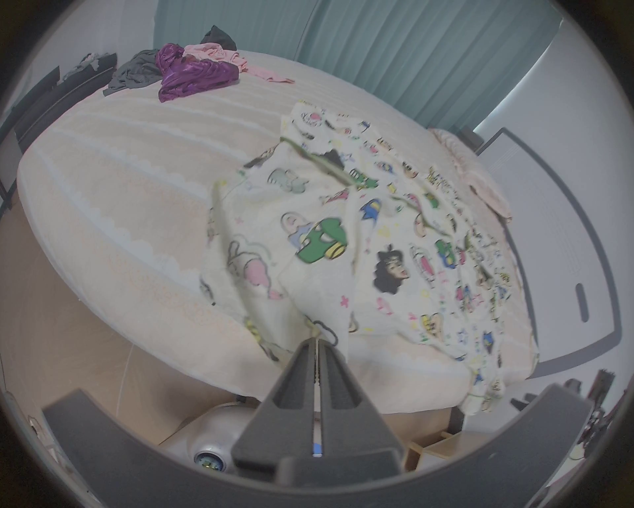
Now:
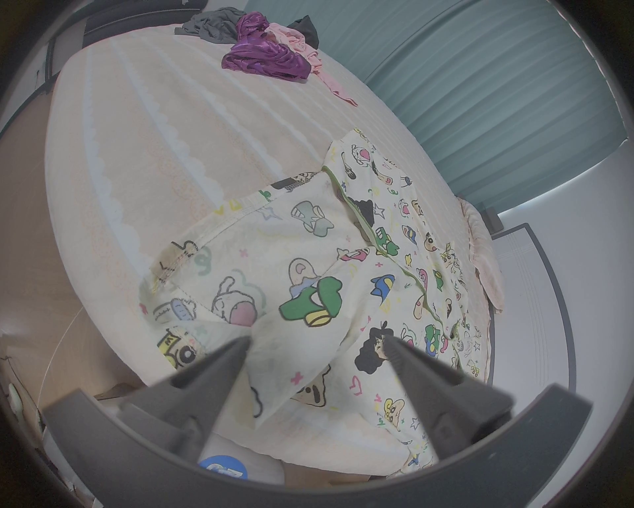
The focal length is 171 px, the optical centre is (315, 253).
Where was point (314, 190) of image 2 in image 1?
[280, 159]
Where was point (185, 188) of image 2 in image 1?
[174, 195]
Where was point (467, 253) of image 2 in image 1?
[455, 174]
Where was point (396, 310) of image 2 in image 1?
[397, 233]
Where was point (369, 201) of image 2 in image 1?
[333, 150]
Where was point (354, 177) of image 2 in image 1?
[312, 137]
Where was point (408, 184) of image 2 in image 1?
[367, 127]
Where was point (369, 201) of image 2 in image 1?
[334, 151]
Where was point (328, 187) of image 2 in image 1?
[291, 152]
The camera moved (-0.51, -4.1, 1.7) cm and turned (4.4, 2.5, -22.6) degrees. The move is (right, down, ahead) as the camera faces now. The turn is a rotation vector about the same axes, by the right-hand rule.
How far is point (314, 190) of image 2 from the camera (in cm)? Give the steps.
Match in image 1: (280, 159)
Lens distortion: too large to triangulate
Depth ≈ 18.2 cm
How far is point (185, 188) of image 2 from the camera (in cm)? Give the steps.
Match in image 1: (174, 195)
Lens distortion: too large to triangulate
Depth ≈ 11.4 cm
